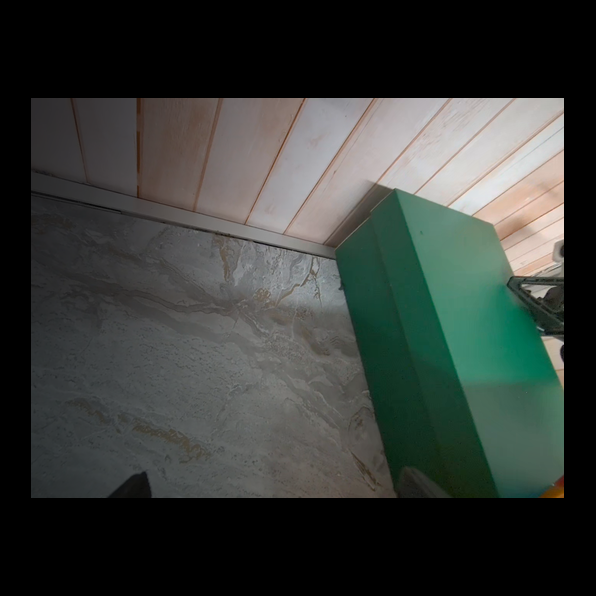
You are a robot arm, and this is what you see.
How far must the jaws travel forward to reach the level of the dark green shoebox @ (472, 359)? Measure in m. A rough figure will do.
0.17 meters.

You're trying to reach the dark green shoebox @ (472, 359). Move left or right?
Right.

